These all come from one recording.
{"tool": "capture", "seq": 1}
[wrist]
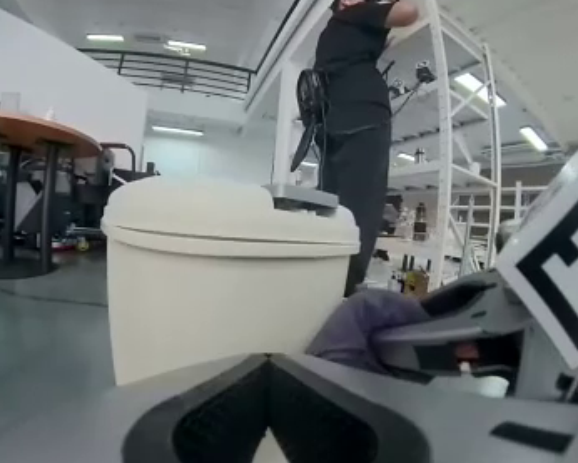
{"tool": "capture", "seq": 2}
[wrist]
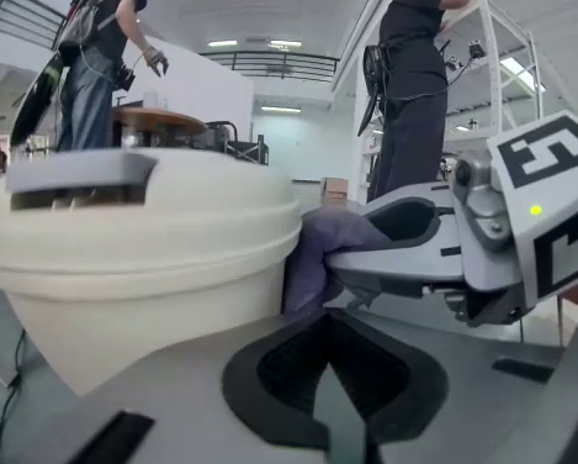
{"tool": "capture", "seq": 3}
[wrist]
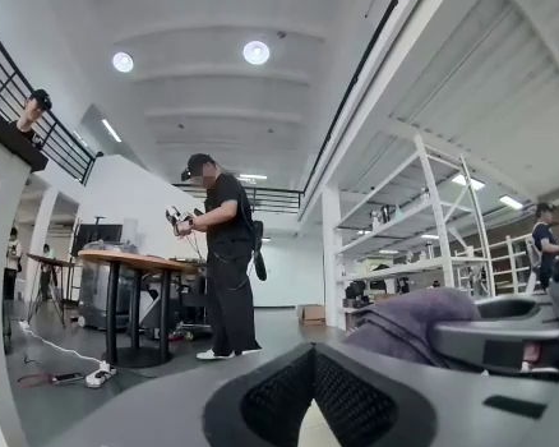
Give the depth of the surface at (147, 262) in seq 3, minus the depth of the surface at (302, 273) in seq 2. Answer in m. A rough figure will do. 1.0
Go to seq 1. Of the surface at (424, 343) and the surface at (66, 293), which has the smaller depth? surface at (424, 343)
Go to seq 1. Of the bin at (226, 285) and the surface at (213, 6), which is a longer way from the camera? surface at (213, 6)
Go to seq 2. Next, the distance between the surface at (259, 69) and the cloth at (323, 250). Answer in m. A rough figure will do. 5.8
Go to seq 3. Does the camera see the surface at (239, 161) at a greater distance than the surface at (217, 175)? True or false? True.
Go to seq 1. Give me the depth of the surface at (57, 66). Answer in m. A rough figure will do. 2.3
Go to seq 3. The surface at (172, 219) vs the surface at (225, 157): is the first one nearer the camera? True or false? True.
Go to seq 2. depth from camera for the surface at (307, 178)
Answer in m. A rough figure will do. 5.8
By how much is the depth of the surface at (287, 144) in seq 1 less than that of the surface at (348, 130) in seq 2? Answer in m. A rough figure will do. 2.3
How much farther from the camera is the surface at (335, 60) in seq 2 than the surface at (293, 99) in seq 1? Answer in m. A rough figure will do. 0.9
